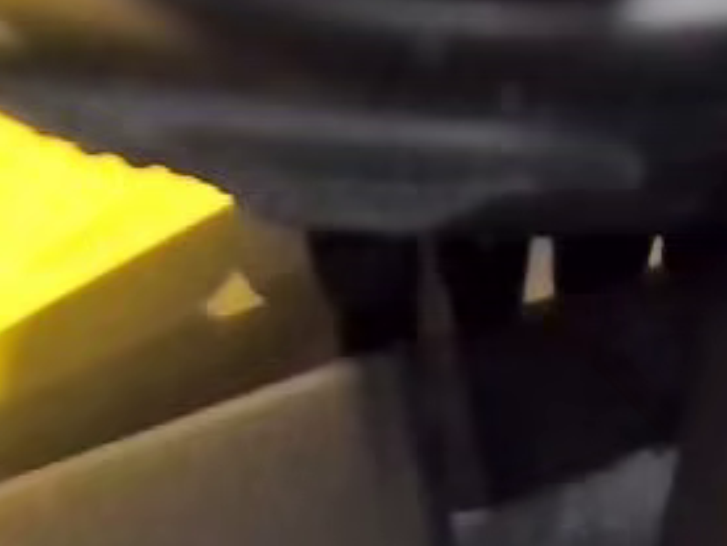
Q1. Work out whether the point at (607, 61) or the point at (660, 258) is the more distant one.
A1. The point at (660, 258)

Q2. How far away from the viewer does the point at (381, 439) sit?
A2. ~6.8cm

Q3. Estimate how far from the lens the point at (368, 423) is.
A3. ~7.0cm

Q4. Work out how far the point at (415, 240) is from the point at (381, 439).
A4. ~2.1cm

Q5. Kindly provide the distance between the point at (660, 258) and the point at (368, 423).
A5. ~3.2cm

